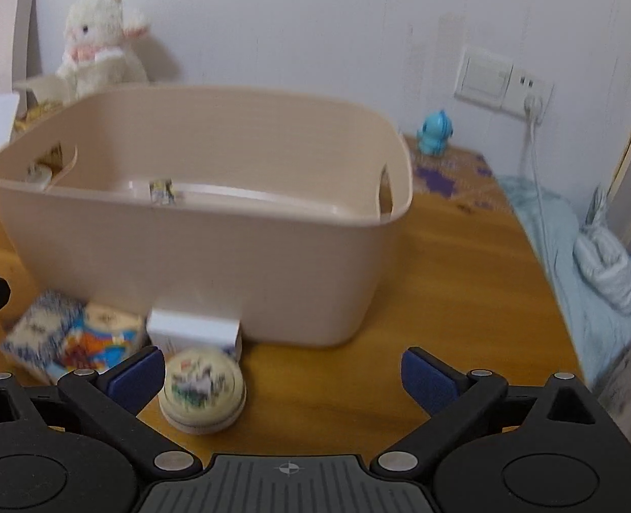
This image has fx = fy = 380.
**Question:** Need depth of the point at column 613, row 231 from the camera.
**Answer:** 63.4 centimetres.

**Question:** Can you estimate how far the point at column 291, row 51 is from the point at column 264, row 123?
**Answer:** 28.0 centimetres.

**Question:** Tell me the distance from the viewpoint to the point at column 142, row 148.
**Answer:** 36.0 centimetres.

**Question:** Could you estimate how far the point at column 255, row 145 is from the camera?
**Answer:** 35.6 centimetres.

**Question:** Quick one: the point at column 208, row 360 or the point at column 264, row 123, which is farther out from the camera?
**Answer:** The point at column 264, row 123.

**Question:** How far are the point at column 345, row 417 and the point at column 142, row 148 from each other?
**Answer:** 32.5 centimetres.

